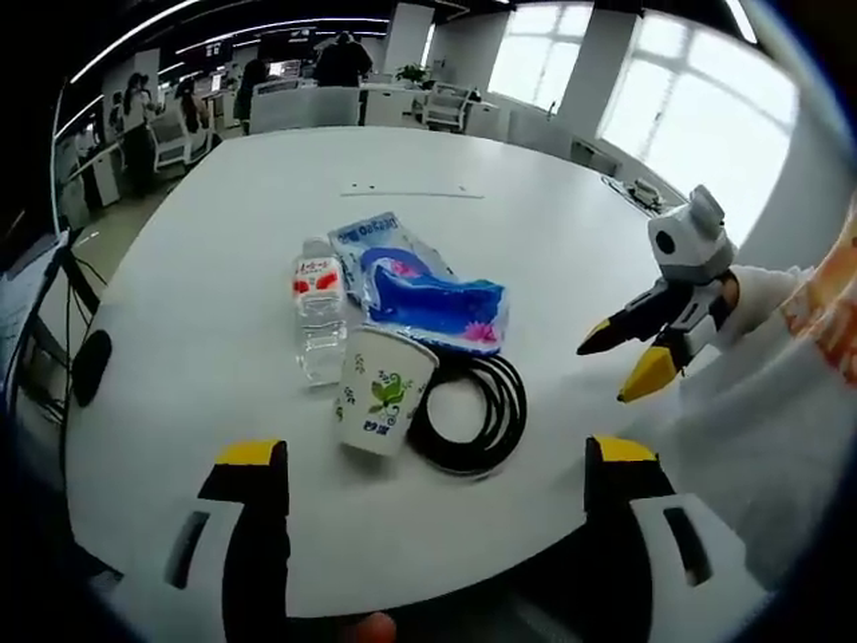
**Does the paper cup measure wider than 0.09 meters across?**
no

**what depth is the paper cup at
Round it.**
approx. 0.18 meters

